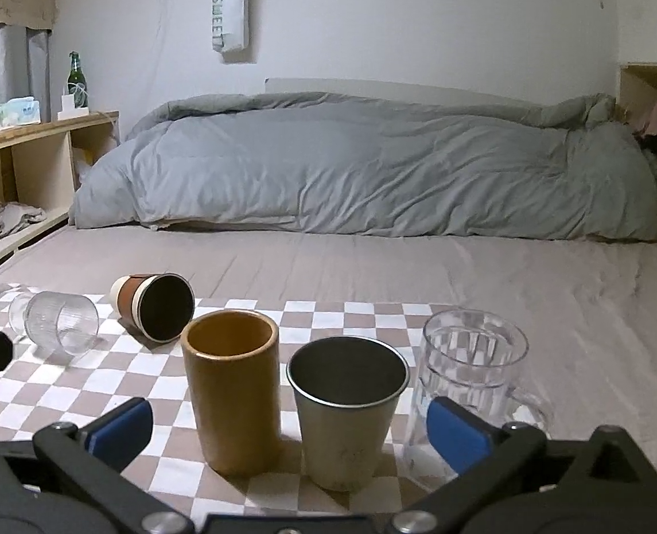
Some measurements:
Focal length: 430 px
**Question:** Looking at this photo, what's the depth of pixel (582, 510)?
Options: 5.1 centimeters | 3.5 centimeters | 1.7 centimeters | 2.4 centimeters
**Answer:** 5.1 centimeters

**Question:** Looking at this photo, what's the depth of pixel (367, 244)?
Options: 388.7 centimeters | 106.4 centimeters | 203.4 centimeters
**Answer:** 106.4 centimeters

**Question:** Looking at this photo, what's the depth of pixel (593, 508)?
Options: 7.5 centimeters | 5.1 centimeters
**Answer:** 5.1 centimeters

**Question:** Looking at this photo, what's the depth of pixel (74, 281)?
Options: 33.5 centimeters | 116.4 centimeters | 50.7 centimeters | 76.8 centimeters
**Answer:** 76.8 centimeters

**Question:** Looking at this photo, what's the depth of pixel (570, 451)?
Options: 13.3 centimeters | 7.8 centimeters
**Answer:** 7.8 centimeters

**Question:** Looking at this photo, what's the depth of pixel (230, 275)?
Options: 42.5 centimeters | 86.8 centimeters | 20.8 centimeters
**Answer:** 86.8 centimeters

